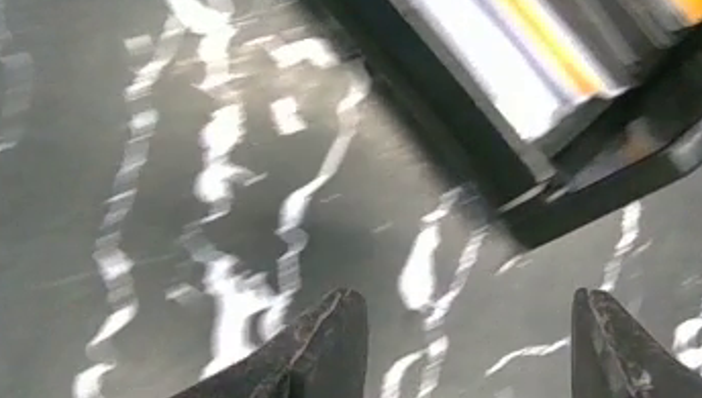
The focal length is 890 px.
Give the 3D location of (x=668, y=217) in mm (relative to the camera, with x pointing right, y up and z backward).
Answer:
(110, -6, -292)

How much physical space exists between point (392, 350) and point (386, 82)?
3.40 inches

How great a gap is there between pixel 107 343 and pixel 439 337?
4.02 inches

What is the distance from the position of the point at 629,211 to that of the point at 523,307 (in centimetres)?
4.9

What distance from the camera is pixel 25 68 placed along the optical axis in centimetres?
27.9

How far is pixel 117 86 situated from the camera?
11.04 inches

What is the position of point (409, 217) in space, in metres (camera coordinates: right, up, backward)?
(0.020, -0.006, -0.288)

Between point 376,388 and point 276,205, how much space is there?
6.8 centimetres

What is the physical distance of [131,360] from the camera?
286mm

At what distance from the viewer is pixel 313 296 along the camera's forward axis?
0.29 meters

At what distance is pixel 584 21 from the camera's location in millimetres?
266

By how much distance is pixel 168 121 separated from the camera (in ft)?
0.93

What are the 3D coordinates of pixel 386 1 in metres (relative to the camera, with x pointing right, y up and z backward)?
(0.011, 0.053, -0.241)

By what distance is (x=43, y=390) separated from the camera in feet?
0.94

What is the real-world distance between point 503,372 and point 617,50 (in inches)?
4.43

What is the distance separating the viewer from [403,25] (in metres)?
0.24

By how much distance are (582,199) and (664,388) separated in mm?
150

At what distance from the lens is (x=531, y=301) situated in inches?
11.49
